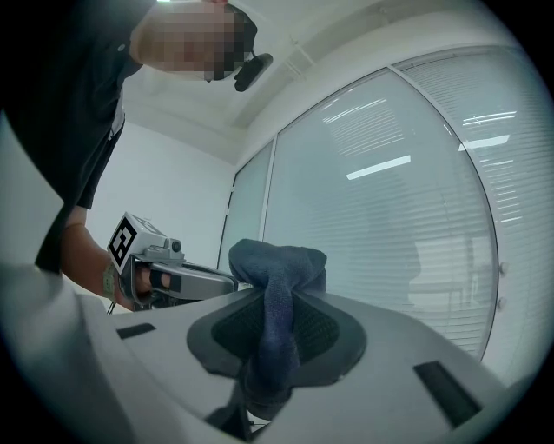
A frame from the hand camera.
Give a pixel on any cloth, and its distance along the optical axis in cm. (279, 286), 9 centimetres
